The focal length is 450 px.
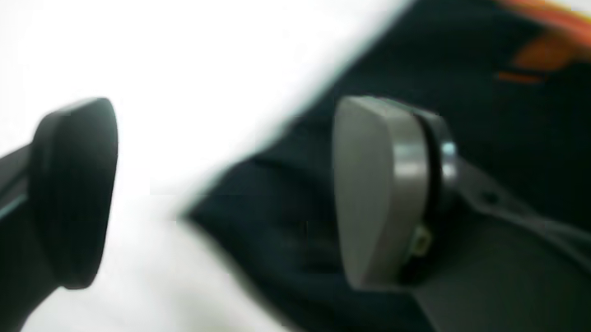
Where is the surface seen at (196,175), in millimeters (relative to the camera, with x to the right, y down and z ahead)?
(-62, 6, 270)

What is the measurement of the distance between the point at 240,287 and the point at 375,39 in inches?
6.49

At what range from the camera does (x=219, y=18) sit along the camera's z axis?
0.31 m

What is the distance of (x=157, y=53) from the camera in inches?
12.16

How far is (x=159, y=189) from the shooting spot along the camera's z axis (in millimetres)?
273

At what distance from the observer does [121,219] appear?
0.890 ft

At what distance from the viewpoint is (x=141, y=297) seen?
0.25 meters

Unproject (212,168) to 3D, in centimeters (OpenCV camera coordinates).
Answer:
(-5.1, 0.2, 26.9)

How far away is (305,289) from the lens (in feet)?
0.77

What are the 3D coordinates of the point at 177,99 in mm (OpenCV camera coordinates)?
(-80, -45, 291)

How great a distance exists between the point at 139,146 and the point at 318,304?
0.15m

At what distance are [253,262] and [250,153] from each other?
6.4 cm

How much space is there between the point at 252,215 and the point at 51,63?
214 mm

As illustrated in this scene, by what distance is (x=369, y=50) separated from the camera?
274mm

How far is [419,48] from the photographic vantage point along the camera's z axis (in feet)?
0.88

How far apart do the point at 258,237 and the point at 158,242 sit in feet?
0.20

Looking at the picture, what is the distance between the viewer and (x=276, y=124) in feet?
0.88

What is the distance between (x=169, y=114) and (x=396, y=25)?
15.3cm
